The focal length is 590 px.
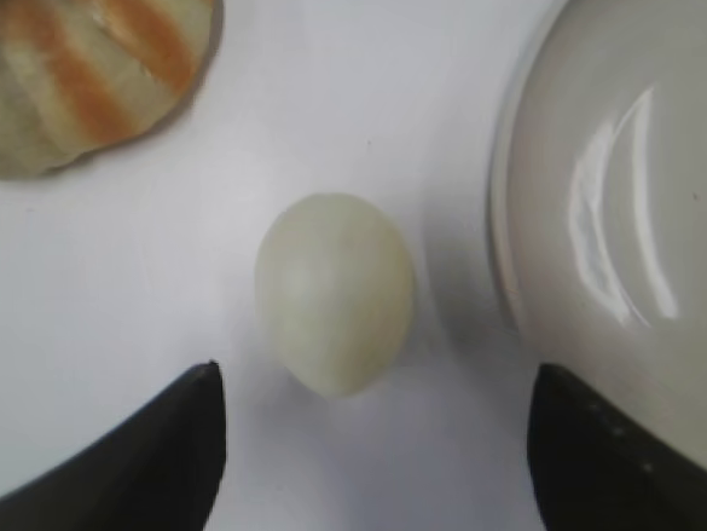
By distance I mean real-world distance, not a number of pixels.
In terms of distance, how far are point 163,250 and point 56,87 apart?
6.4 cm

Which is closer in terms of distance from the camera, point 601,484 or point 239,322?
point 601,484

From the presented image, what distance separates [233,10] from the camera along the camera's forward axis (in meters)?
0.198

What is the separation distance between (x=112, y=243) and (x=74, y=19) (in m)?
0.075

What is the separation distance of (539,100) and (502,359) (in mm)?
94

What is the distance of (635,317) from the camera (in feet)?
0.704

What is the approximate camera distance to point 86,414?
211 mm

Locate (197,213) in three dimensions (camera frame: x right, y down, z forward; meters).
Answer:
(-0.054, -0.018, 0.207)

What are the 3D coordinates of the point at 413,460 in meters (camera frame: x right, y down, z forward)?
(0.022, 0.072, 0.221)

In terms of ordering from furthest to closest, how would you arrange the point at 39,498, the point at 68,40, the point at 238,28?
the point at 238,28 > the point at 68,40 > the point at 39,498

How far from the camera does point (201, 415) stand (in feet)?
0.344

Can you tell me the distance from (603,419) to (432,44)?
0.154m

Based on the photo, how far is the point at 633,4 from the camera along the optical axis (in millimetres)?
204

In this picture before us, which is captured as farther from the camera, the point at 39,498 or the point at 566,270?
the point at 566,270

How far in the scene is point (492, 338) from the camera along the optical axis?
0.718 ft

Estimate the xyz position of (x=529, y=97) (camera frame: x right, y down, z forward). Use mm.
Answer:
(62, -59, 206)

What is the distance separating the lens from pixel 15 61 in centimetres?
15.5

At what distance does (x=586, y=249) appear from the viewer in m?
0.212

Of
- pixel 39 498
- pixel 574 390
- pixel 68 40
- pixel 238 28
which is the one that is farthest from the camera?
pixel 238 28

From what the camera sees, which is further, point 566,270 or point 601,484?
point 566,270

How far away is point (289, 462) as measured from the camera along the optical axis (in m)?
0.218

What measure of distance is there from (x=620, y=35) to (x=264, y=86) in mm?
125

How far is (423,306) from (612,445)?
5.10 inches
